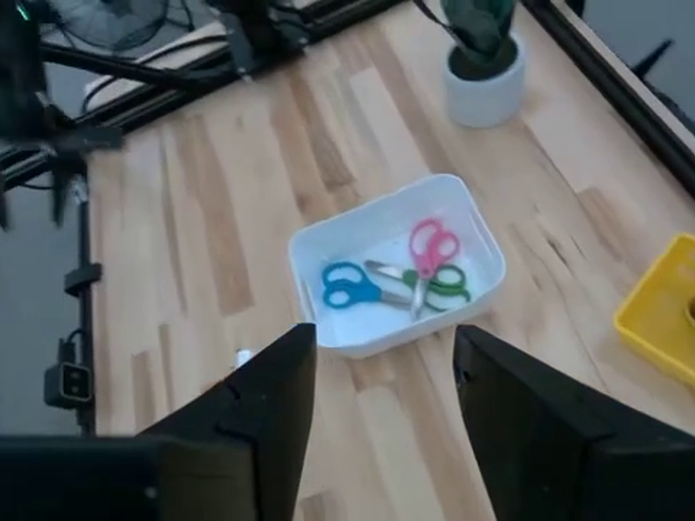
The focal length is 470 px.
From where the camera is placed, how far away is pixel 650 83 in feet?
5.041

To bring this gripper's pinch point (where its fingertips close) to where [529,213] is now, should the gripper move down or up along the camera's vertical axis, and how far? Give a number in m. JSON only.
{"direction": "up", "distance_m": 0.073}

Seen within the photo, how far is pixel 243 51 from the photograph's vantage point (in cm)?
75.3

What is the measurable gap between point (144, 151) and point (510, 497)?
31.54 inches

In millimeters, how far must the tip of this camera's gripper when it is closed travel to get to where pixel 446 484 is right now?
390

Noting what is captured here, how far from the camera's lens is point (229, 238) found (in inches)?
25.02

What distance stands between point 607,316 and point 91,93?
893 mm

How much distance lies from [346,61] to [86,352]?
0.562 metres

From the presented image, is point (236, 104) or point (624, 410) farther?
point (236, 104)

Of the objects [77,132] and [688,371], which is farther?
[77,132]

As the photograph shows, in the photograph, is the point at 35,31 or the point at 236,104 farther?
the point at 236,104

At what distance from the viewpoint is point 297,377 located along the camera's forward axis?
3.22 inches

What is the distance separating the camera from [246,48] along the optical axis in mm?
752

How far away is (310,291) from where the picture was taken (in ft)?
1.710

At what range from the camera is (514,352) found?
3.48 inches

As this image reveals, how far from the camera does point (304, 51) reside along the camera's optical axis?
76.4 centimetres

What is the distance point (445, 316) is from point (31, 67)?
1.447 feet

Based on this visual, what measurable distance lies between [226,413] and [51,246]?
2.206 metres

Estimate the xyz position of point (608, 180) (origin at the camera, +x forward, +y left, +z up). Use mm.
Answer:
(529, -293, 90)

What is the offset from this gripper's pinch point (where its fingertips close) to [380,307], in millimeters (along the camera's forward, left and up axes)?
(419, -27, -33)

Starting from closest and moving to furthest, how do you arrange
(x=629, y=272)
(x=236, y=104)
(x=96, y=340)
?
(x=629, y=272), (x=96, y=340), (x=236, y=104)

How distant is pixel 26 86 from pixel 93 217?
0.352 meters

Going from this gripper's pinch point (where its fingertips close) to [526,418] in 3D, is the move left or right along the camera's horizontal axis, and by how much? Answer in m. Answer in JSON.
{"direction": "right", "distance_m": 0.018}

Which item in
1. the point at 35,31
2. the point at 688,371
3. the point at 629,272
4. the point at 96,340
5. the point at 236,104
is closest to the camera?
the point at 688,371

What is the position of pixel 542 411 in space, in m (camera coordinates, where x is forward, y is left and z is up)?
(0.067, -0.028, -0.022)

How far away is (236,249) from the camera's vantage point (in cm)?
62.3

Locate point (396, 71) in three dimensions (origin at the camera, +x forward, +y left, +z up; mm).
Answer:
(690, -71, 277)
